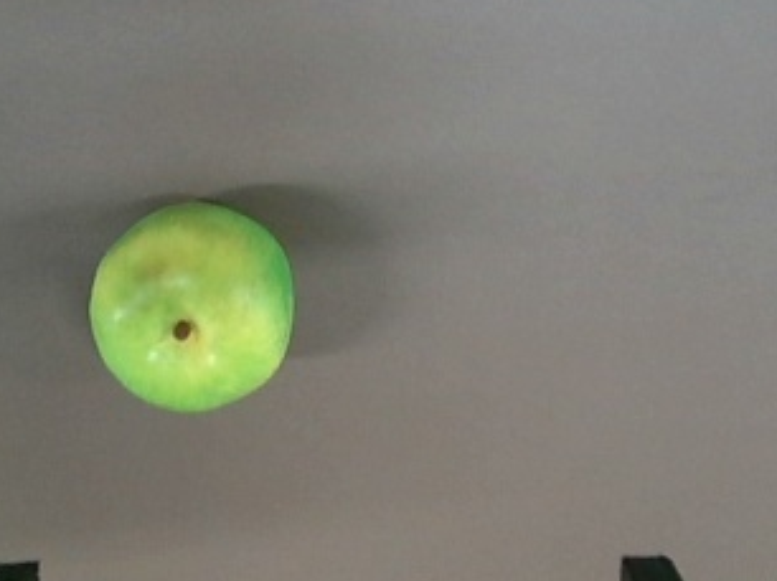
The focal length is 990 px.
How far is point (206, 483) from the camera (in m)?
0.471
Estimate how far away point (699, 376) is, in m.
0.457
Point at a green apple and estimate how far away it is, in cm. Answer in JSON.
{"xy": [196, 285], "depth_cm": 36.6}
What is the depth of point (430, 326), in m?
0.445
